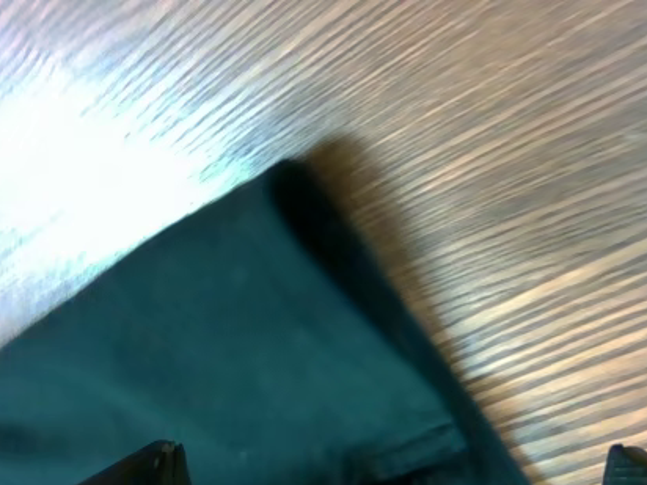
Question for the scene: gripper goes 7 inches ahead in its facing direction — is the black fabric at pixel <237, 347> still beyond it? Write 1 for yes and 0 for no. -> 0
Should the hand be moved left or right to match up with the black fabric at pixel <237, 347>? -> left
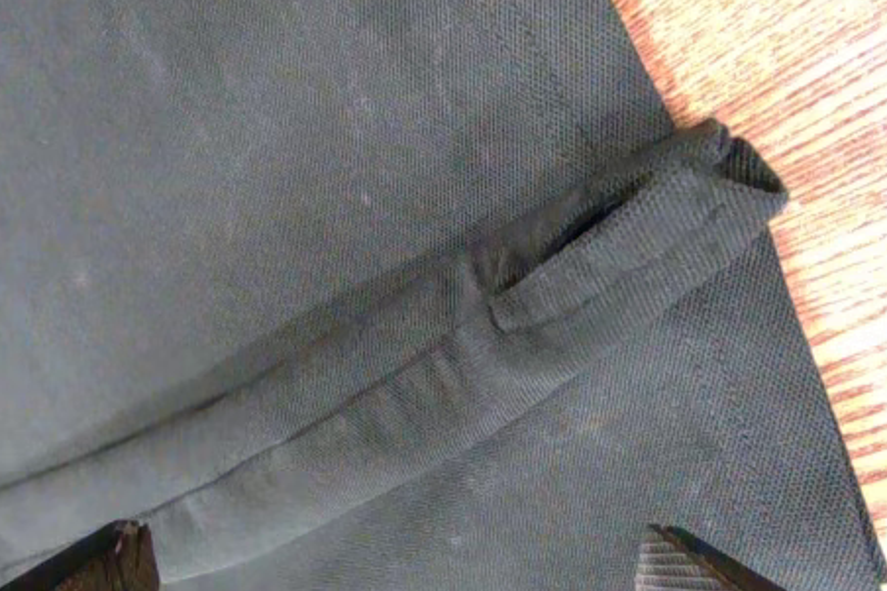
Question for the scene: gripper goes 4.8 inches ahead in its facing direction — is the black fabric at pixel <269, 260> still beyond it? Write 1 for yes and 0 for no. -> 0
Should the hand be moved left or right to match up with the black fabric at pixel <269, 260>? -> left
